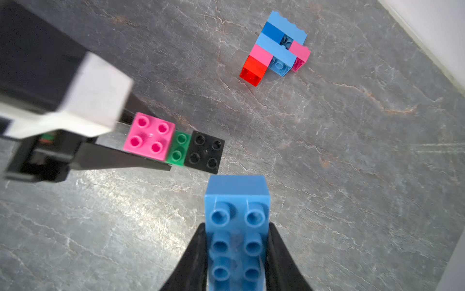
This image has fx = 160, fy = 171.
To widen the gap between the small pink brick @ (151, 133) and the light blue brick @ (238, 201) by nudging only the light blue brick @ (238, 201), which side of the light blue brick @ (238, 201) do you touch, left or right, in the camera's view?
Left.

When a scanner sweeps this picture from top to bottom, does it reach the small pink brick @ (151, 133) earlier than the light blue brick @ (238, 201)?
Yes.

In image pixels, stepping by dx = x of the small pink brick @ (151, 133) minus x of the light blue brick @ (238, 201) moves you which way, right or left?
Left.

